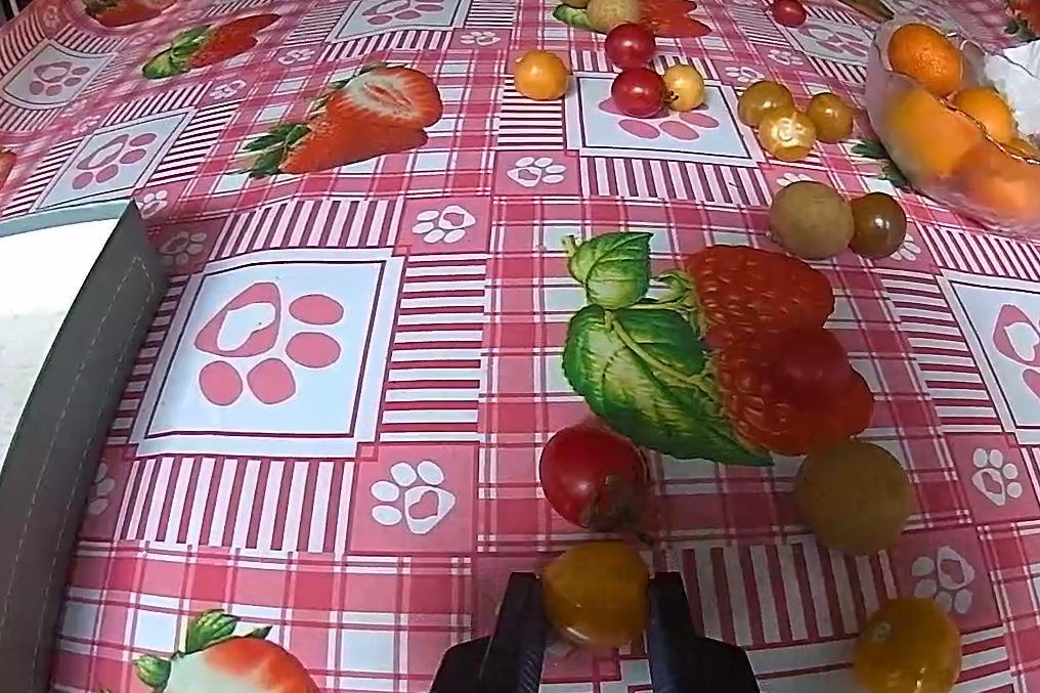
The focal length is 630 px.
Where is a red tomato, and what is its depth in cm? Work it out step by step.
Pixel: (592, 474)
Opposite edges: (539, 479), (651, 479)
Span in the image = 651 - 539 = 112 px
True span ~ 2.3 cm
Depth = focal length * true span / span in the image = 630 * 2.3 / 112 = 12.9 cm
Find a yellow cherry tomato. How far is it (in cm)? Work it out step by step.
Pixel: (595, 593)
Opposite edges: (594, 539), (594, 651)
Span in the image = 651 - 539 = 112 px
True span ~ 2.1 cm
Depth = focal length * true span / span in the image = 630 * 2.1 / 112 = 11.8 cm
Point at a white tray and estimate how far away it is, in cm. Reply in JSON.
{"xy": [57, 385], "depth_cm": 11.5}
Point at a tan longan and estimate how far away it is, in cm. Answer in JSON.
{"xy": [853, 495], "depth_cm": 12.7}
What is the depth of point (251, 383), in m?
0.15
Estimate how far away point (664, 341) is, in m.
0.17
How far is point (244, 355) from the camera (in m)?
0.16
